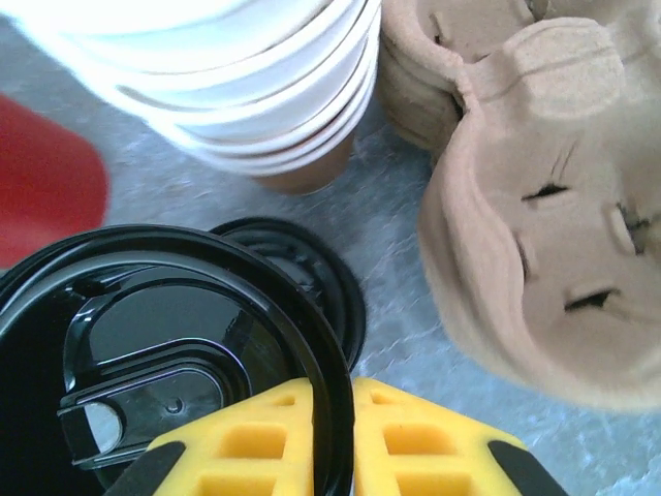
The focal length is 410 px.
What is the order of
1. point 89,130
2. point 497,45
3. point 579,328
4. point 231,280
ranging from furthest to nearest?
point 89,130, point 497,45, point 579,328, point 231,280

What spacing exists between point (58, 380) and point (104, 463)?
0.024 meters

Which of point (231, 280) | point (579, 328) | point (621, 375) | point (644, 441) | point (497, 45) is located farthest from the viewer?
point (644, 441)

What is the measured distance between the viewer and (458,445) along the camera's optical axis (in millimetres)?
64

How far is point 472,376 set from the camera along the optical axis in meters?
0.223

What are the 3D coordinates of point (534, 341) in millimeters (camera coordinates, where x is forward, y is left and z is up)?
(117, -58, -28)

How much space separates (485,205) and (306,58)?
70mm

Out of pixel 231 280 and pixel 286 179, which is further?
pixel 286 179

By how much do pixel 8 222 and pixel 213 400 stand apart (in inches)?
6.23

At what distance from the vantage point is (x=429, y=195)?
154 millimetres

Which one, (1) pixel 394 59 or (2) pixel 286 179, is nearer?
(1) pixel 394 59

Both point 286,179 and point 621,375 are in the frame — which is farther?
point 286,179

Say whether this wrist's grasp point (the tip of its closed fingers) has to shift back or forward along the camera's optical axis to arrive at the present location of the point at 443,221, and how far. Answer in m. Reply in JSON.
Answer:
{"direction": "forward", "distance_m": 0.050}

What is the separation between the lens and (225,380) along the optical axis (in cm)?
10.0

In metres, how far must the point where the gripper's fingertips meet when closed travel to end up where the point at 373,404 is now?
0.019

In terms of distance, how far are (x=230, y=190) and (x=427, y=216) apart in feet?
0.436

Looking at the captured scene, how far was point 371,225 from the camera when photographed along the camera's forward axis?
23.6 cm

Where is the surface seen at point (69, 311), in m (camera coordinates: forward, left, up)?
(0.093, 0.062, -0.016)

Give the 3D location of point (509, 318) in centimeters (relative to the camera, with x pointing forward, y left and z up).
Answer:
(11.6, -5.1, -2.1)

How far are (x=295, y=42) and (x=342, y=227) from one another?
0.512 feet

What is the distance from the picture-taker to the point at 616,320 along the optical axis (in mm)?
141

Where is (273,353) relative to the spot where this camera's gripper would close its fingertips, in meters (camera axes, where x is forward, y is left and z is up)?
(0.005, 0.015, 0.009)

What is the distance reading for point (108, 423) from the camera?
10.0 cm

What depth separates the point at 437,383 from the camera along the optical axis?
223 millimetres

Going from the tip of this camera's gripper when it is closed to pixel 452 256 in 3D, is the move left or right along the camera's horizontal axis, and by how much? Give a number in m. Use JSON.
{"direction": "right", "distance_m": 0.040}

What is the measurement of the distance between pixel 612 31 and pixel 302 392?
6.36 inches

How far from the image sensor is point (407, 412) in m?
0.073
